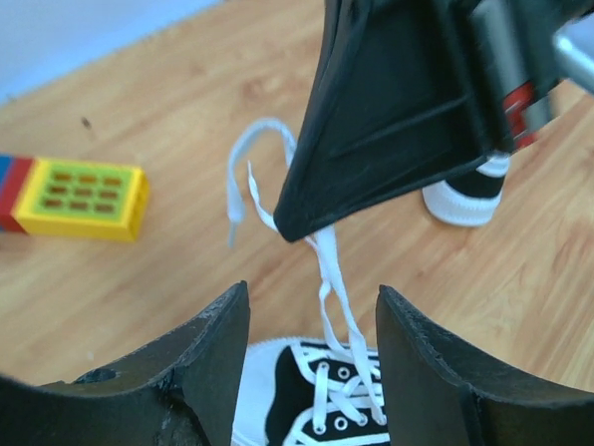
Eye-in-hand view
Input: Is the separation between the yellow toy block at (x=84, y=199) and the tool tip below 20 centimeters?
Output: No.
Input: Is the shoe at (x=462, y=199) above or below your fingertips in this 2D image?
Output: Above.
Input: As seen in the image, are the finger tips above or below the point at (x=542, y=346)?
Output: Above.
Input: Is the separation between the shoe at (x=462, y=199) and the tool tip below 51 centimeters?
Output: Yes.
